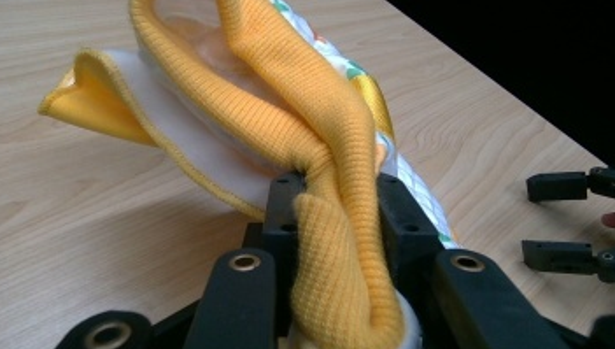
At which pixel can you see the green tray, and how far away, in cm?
The camera can't see the green tray from here.
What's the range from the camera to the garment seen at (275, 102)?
That's 11.9 cm.
